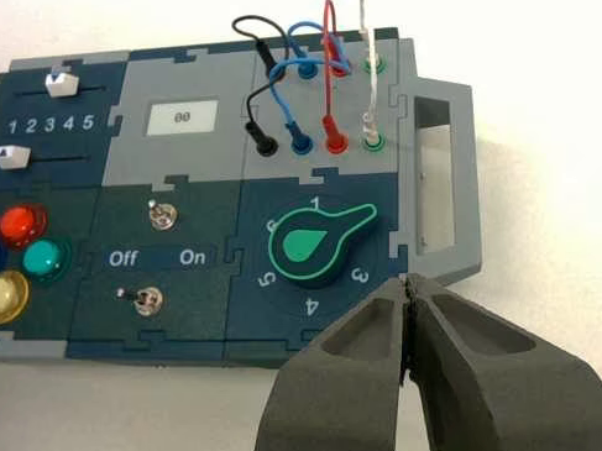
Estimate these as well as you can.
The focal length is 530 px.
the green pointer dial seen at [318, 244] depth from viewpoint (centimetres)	29
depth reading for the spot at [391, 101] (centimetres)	33
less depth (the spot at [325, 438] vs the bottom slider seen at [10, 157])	spot at [325, 438]
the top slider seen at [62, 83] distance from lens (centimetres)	39
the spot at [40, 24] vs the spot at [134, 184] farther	spot at [40, 24]
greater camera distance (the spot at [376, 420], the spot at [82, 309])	spot at [82, 309]
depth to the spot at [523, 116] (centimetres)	36
